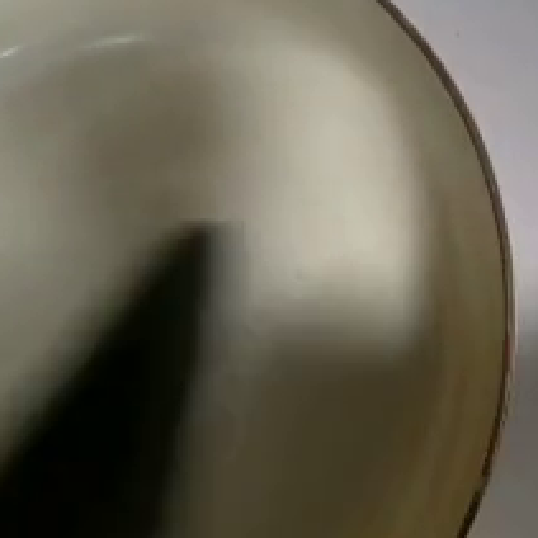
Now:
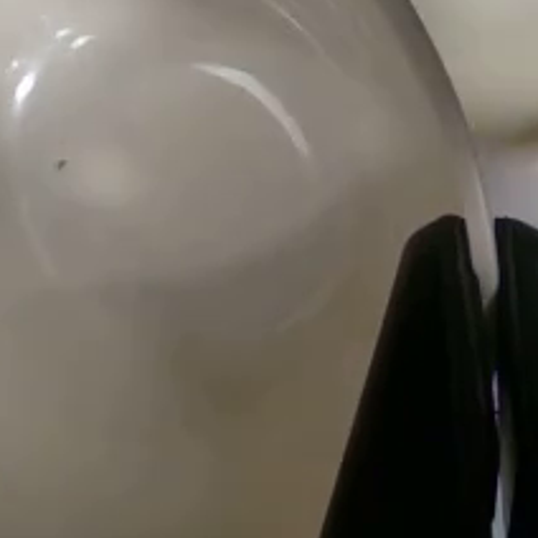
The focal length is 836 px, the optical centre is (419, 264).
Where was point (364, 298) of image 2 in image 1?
out of view
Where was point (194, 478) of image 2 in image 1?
out of view
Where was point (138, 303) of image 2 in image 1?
out of view
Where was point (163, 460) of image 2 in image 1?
out of view
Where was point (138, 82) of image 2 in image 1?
out of view
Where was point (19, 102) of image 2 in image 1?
out of view
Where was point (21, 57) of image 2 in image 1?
out of view
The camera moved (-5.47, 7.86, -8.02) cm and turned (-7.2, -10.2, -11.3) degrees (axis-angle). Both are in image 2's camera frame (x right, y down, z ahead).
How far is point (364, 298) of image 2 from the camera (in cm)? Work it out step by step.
Same point in image 1: out of view, so can't triangulate
Depth by eye ≈ 15.6 cm
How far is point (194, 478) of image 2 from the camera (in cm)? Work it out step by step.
Same point in image 1: out of view, so can't triangulate
Depth by eye ≈ 16.5 cm
